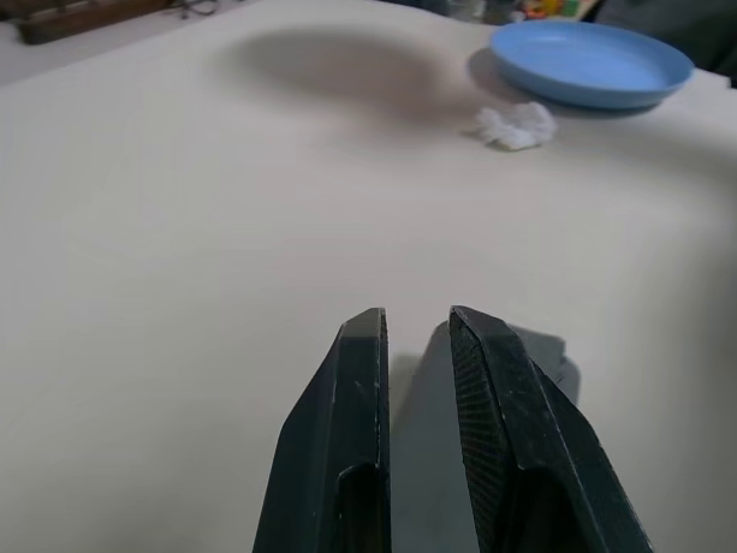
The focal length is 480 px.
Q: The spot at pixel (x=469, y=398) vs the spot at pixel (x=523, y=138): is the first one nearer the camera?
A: Yes.
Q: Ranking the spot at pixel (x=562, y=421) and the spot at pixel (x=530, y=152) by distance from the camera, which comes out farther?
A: The spot at pixel (x=530, y=152).
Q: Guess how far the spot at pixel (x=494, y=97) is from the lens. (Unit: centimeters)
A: ~42.2 cm.
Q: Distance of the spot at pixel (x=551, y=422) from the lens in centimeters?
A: ~6.3 cm.
